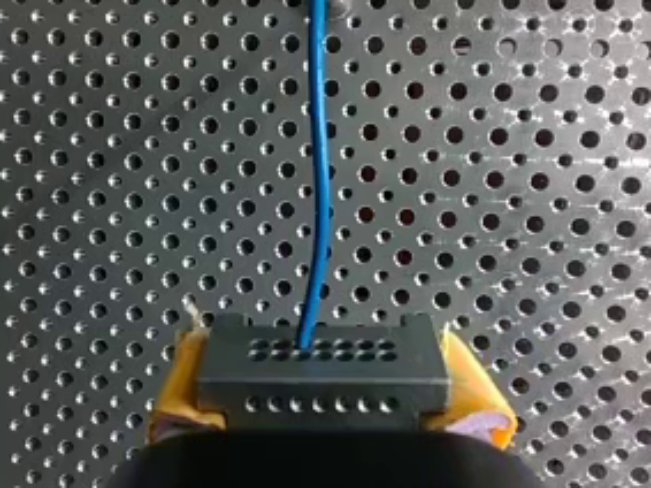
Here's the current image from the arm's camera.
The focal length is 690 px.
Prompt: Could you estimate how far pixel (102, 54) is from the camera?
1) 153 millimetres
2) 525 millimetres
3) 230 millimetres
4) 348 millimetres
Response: 4)

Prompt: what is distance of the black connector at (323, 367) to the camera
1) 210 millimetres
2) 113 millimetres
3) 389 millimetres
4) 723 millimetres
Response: 2)

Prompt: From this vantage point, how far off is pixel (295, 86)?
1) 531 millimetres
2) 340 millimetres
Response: 2)

